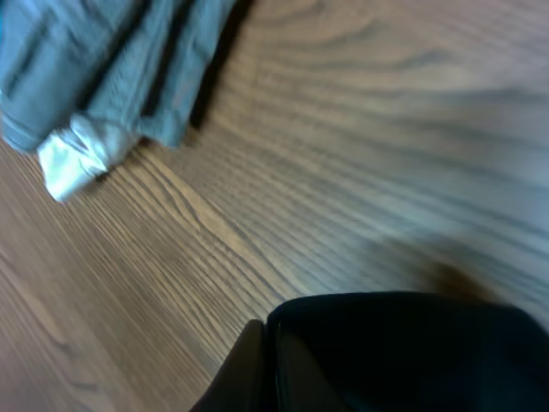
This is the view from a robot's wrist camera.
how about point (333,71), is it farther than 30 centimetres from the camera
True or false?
False
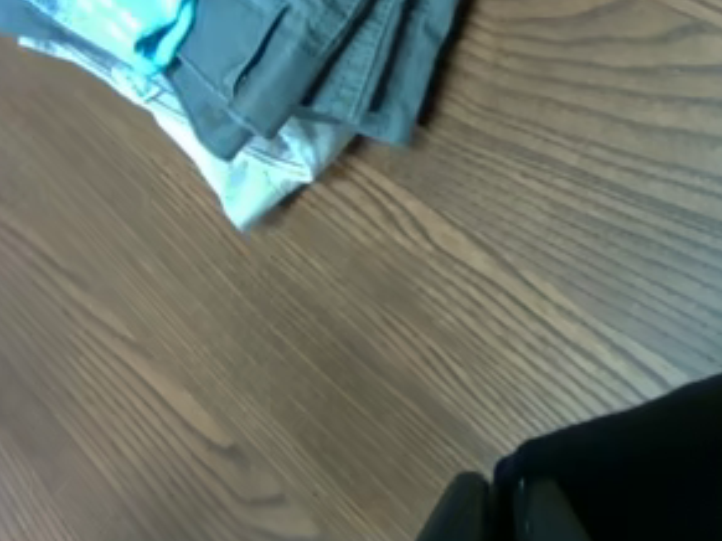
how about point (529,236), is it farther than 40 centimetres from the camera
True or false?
False
